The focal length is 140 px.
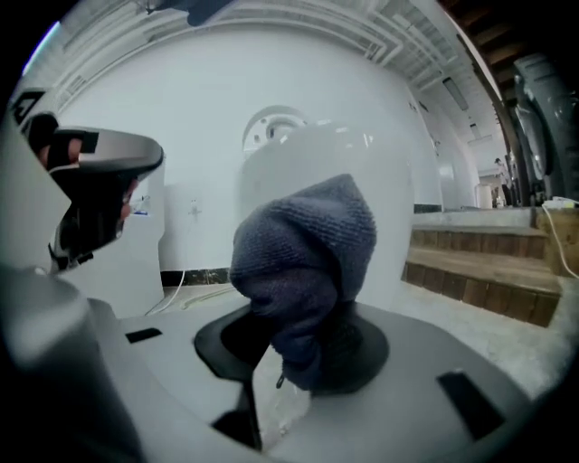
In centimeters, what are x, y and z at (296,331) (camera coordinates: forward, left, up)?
(7.2, -0.1, -6.3)

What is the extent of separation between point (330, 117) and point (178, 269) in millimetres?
1390

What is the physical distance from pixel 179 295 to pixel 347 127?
4.854 feet

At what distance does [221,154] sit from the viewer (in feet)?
2.117

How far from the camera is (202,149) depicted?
2.018 feet

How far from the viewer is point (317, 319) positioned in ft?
0.237

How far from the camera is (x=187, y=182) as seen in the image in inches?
23.84

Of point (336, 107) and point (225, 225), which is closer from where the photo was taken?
point (225, 225)

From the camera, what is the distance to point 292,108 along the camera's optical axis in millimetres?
651

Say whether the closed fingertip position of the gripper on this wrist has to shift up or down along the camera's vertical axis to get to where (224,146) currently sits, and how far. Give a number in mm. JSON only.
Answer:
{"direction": "up", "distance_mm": 516}

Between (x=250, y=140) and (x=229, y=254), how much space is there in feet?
1.846

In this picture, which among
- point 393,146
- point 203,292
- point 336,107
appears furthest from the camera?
point 393,146

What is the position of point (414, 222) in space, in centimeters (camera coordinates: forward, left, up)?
(94.5, -104.2, 5.4)

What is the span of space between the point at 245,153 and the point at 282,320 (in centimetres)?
58.6

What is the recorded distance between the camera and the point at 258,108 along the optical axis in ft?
2.229

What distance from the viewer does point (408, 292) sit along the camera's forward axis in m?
0.412

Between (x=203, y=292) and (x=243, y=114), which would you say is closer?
(x=203, y=292)

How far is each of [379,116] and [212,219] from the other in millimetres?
1637

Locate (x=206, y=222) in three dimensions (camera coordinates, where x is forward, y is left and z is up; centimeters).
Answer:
(64.2, 45.8, 3.3)

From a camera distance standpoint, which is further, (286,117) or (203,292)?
(286,117)

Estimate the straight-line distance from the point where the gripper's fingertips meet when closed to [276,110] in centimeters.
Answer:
91.9

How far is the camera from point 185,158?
1.944 ft

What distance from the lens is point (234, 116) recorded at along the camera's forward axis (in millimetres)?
648

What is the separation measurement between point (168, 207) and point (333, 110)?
1268 mm

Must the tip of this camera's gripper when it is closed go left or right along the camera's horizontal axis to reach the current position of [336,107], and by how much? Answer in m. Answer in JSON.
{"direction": "right", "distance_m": 0.333}

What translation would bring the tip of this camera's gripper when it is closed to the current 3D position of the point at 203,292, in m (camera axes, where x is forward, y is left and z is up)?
(0.455, 0.440, -0.260)

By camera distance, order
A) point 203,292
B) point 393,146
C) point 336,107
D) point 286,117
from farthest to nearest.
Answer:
point 393,146 > point 336,107 > point 286,117 > point 203,292
